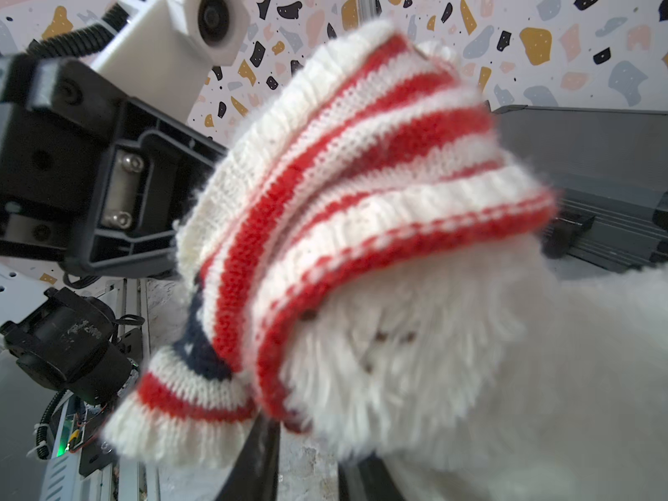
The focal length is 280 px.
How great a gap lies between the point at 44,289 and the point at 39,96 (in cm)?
32.0

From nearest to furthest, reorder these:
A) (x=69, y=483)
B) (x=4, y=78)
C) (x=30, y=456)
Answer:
(x=4, y=78), (x=69, y=483), (x=30, y=456)

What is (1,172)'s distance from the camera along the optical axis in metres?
0.076

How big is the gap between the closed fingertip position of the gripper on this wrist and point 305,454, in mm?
220

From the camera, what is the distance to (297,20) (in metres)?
0.624

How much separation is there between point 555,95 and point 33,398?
3.111 feet

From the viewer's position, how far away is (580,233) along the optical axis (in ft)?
1.145

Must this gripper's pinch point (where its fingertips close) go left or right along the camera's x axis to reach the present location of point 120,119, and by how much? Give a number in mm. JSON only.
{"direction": "left", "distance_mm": 69}

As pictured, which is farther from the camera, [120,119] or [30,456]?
[30,456]

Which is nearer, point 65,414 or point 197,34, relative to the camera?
point 197,34

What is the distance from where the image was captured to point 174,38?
123mm

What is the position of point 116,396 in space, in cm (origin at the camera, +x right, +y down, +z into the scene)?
(-28.8, 18.1, 34.7)

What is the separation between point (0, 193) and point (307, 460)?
0.939 feet

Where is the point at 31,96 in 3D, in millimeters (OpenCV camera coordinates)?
(-99, -47, 82)

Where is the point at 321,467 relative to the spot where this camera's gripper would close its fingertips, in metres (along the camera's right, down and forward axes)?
(-0.003, 0.136, 0.165)

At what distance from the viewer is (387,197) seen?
2.13 inches

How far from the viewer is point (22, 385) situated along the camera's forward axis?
414mm

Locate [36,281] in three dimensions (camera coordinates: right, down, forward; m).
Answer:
(-0.336, 0.033, 0.288)

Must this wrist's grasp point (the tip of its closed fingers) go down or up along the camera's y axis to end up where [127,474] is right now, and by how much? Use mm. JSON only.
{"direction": "down", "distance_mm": 176}

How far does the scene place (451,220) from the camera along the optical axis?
0.173 ft

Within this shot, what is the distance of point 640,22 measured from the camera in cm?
40.5

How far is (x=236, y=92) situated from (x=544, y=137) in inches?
22.58

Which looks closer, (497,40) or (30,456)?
(30,456)

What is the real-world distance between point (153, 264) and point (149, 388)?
4.9cm

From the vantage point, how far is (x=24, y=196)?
0.265ft

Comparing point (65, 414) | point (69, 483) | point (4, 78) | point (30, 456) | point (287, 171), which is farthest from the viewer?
point (65, 414)
